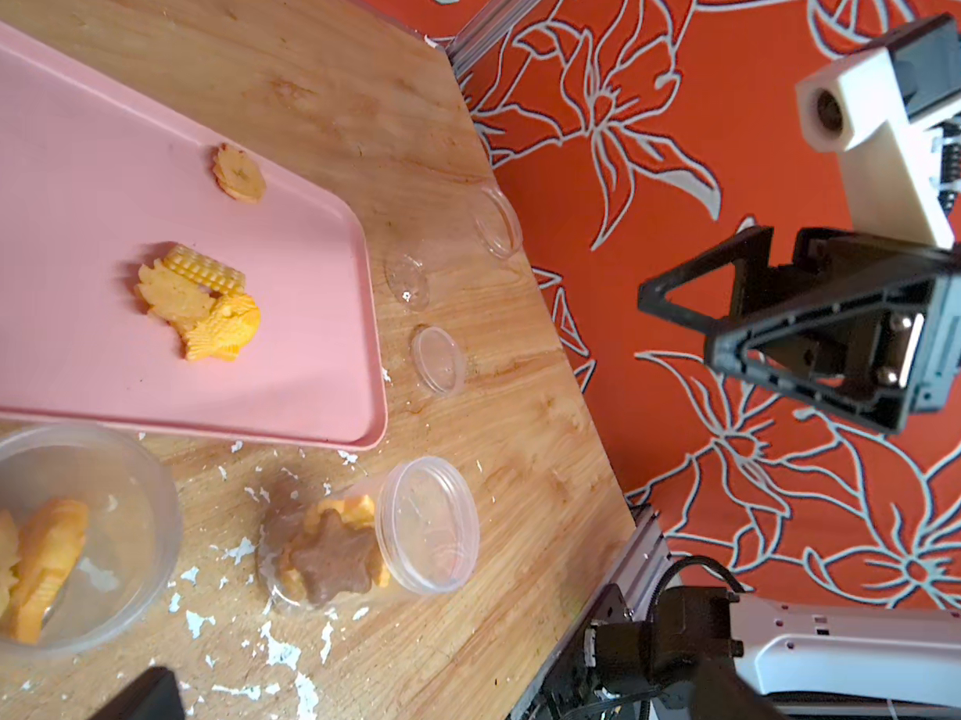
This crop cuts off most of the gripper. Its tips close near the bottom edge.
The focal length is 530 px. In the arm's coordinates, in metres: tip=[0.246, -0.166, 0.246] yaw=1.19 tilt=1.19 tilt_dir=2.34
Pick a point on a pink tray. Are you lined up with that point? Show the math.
Pink tray: at (23, 180)
Where the gripper would land if it went straight down: (65, 719)
Gap right in the picture ≈ -0.101 m
Gap up in the picture ≈ 0.243 m
Picture right, in the arm's axes = (cos(yaw), sin(yaw)) = (cos(1.19), sin(1.19)) = (0.372, 0.928)
Picture up, in the arm's axes = (-sin(yaw), cos(yaw)) = (-0.928, 0.372)
Move = gap right · picture right + gap up · picture up = -0.101 · (0.372, 0.928) + 0.243 · (-0.928, 0.372) = (-0.263, -0.003) m
New position = tip + move = (0.246, -0.166) + (-0.263, -0.003) = (-0.017, -0.169) m
Length of the move = √((-0.263)² + (-0.003)²) = 0.263 m
Lined up (within 0.02 m)? 0.263 ≥ 0.02, so no
